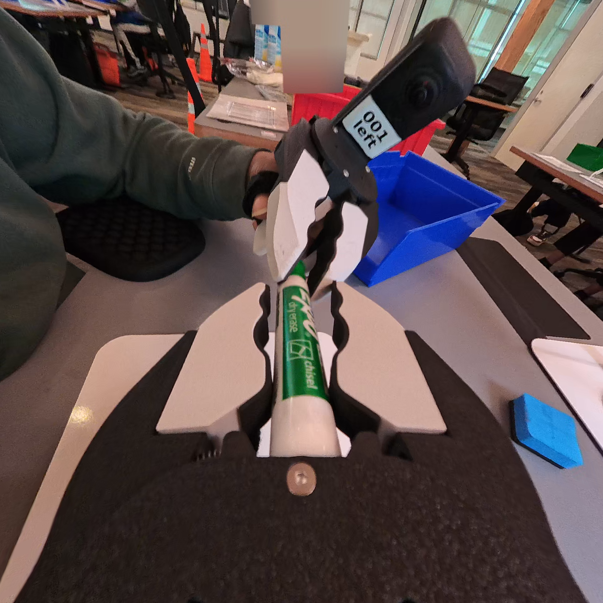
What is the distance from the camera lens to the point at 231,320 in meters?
0.10

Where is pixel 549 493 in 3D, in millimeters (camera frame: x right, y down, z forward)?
(217, 168, 221)

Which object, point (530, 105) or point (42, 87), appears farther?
point (530, 105)

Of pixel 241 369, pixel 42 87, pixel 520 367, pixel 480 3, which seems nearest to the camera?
pixel 241 369

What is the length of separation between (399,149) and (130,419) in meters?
0.87

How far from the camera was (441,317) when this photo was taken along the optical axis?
350 millimetres

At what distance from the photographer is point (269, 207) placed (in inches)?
5.72

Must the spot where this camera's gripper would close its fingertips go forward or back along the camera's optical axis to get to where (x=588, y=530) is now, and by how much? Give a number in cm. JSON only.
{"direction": "forward", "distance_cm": 6.4}

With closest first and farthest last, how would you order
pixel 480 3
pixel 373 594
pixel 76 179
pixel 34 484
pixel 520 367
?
pixel 373 594
pixel 34 484
pixel 76 179
pixel 520 367
pixel 480 3

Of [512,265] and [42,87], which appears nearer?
[42,87]

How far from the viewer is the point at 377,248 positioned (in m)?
0.43

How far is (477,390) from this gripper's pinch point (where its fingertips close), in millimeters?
261

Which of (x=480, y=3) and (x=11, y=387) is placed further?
(x=480, y=3)

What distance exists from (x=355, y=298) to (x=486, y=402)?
261 mm

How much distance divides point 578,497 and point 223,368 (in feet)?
1.13

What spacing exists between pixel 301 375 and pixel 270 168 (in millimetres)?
205

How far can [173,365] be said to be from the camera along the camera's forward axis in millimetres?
79

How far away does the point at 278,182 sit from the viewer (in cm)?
14.6

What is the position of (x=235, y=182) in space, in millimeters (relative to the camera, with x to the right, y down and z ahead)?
(-71, -127, 271)

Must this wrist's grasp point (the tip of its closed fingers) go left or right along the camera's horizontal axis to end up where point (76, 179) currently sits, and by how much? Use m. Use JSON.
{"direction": "left", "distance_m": 0.263}

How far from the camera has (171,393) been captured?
2.78 inches

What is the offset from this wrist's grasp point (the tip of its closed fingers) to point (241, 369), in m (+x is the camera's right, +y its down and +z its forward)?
(-0.018, 0.029, -0.066)

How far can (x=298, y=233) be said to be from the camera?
0.13 metres

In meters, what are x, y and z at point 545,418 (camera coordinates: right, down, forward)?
(0.240, 0.115, 0.248)

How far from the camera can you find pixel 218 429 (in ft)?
0.21

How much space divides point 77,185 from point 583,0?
7046 mm

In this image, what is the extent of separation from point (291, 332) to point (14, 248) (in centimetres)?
27.0
